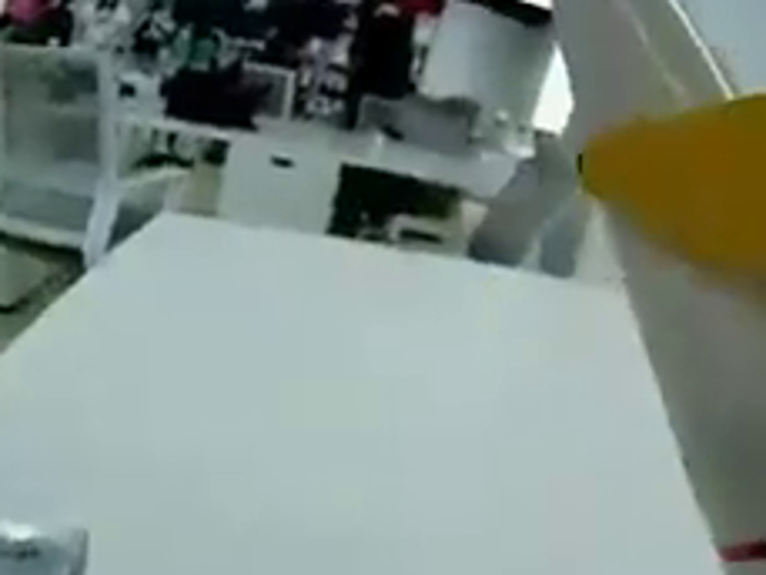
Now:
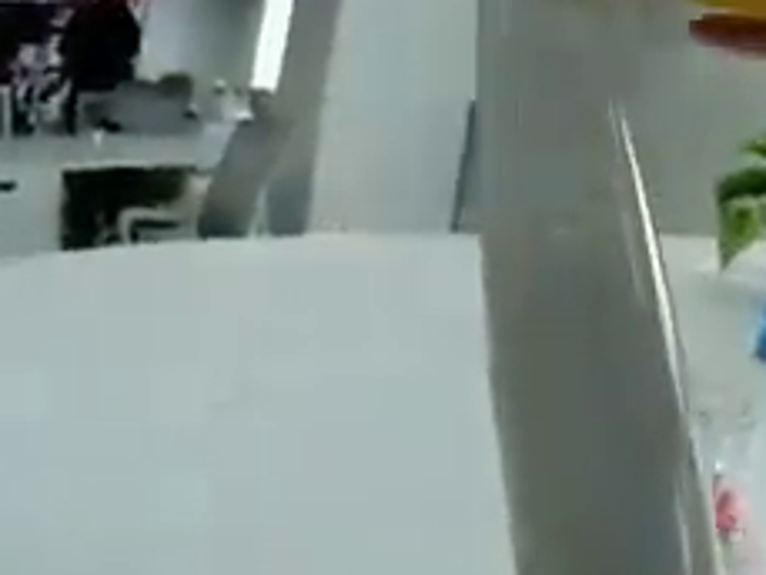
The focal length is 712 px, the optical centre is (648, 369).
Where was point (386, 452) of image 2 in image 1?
[659, 510]
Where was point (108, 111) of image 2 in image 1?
[392, 118]
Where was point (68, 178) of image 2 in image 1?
[345, 171]
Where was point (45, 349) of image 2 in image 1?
[321, 326]
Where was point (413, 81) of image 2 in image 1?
hidden
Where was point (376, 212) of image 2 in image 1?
hidden
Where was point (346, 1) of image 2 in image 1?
hidden
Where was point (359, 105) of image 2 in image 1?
hidden
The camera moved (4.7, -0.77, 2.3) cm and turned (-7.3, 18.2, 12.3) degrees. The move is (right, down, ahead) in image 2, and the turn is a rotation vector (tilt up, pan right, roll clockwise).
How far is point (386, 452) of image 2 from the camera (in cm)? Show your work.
Match in image 1: (659, 510)
Lens distortion: too large to triangulate
Depth: about 47.9 cm
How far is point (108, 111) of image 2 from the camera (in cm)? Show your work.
Match in image 1: (392, 118)
Lens distortion: too large to triangulate
Depth: about 252.1 cm
